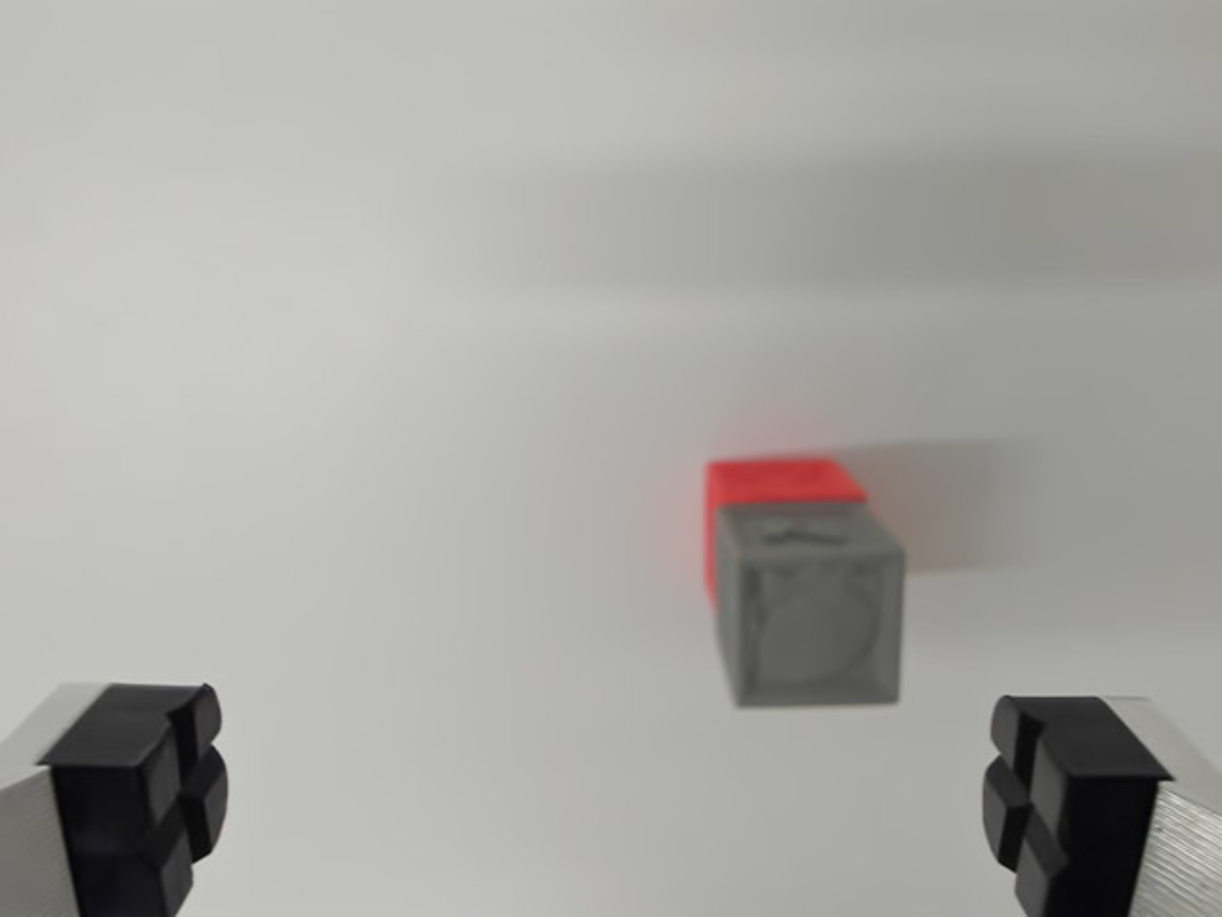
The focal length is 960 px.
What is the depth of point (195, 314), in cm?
38.6
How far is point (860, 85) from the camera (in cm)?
37.0
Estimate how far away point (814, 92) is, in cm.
37.1
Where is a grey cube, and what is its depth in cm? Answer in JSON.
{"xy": [808, 572], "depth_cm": 31.0}
